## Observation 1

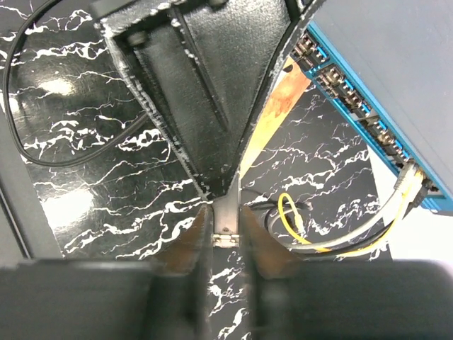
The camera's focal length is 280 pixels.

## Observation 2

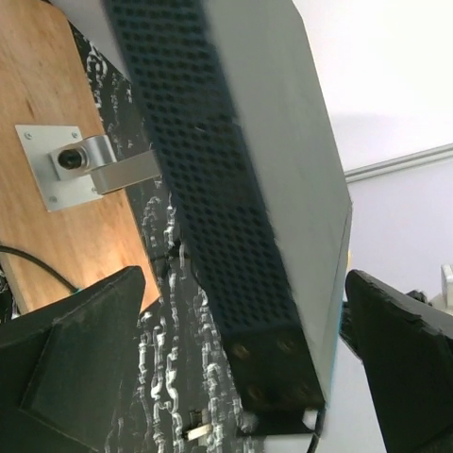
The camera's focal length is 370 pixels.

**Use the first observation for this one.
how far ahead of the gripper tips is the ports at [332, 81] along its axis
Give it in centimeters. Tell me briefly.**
Estimated 14.1 cm.

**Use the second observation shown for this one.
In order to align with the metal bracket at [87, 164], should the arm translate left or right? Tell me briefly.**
Left!

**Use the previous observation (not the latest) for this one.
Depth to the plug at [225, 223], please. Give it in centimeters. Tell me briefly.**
Depth: 14.1 cm.

